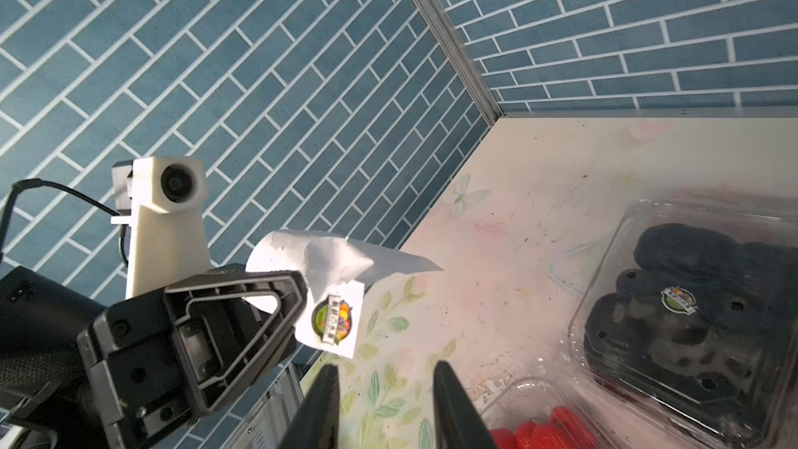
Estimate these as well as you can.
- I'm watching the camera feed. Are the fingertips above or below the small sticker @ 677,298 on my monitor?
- Below.
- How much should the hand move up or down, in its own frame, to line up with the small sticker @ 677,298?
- 0.116 m down.
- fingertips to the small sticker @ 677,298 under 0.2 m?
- No.
